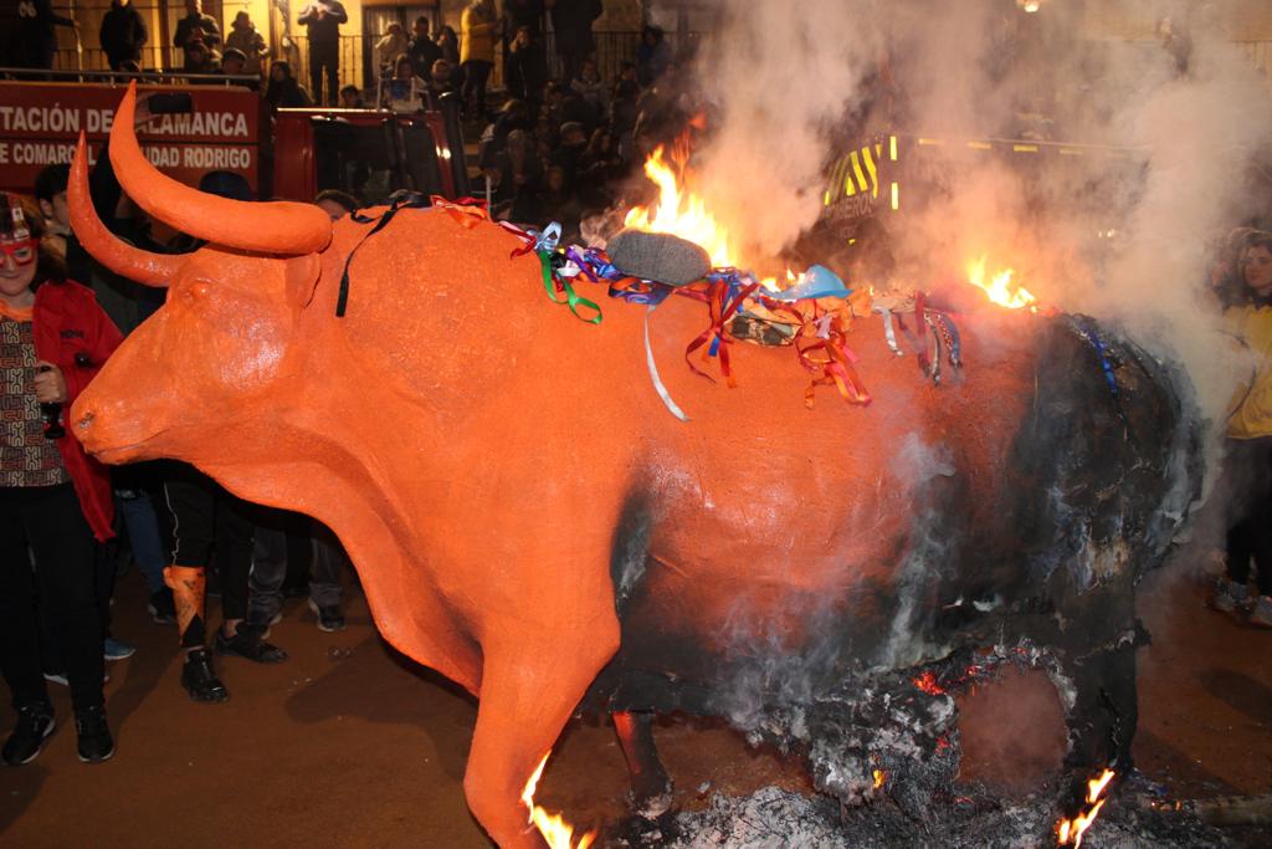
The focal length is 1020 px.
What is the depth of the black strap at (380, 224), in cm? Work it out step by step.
Edges: (431, 195), (337, 317)
Actual size ~ 43.0 cm
Size in pixels = sqrt((431 - 337)**2 + (317 - 195)**2) = 154 px
Distance = focal length * actual size / size in pixels = 1020 * 43.0 / 154 = 284.8 cm
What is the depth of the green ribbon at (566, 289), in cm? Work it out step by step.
Edges: (537, 252), (597, 324)
Actual size ~ 25.3 cm
Size in pixels = sqrt((597 - 537)**2 + (324 - 252)**2) = 94 px
Distance = focal length * actual size / size in pixels = 1020 * 25.3 / 94 = 274.5 cm
